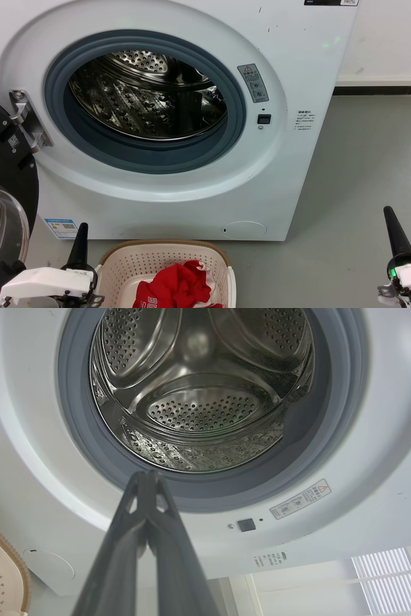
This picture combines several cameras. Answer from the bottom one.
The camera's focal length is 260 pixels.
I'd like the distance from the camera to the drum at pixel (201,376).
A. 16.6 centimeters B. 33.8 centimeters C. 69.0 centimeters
C.
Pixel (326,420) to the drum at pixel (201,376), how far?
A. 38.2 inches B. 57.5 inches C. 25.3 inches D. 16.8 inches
D.
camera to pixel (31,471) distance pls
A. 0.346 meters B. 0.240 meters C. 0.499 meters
A.
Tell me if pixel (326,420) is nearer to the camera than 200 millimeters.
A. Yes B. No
B.
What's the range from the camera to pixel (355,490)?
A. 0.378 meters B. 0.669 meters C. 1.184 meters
A.
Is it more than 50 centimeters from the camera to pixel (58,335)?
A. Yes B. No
B.
